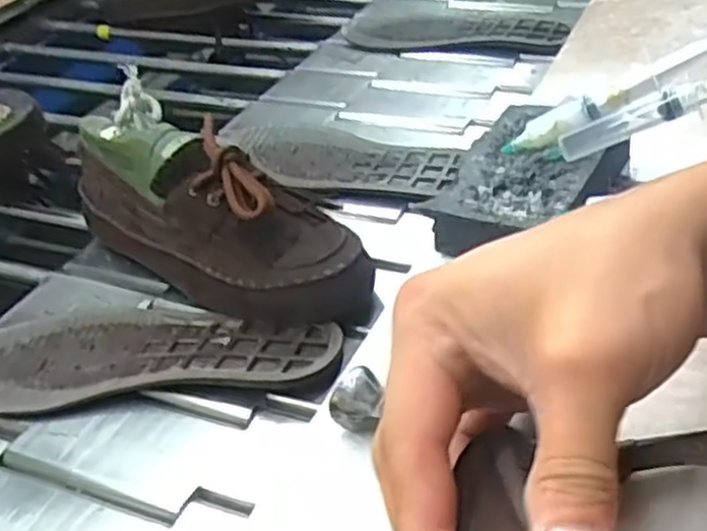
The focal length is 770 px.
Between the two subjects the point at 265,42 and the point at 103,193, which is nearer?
the point at 103,193

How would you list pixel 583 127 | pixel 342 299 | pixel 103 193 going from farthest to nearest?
pixel 103 193, pixel 342 299, pixel 583 127

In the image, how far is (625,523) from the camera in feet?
0.96

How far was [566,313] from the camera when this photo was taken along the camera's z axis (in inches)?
8.15

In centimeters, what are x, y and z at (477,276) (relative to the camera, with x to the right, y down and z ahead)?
(3.9, 0.3, 23.1)

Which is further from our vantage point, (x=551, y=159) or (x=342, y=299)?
(x=342, y=299)

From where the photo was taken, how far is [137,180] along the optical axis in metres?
0.56

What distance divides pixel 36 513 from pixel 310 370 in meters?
0.15

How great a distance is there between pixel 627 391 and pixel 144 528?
11.80 inches

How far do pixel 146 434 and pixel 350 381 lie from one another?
17.3 cm

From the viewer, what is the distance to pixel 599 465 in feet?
0.65

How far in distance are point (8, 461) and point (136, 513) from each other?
3.74 inches

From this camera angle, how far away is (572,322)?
0.20 m

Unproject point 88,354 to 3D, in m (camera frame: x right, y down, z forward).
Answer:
(-0.158, 0.056, 0.525)

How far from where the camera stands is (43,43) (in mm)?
1006

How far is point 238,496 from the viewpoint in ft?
1.38

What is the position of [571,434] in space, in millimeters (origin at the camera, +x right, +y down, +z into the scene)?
(59, 46, 200)

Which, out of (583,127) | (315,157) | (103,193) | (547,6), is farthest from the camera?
(547,6)

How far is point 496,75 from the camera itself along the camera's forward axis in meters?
0.73

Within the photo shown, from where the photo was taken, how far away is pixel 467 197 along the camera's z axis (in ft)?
1.40

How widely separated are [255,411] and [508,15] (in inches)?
20.99

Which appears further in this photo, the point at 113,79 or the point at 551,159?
the point at 113,79

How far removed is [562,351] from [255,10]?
0.83 metres
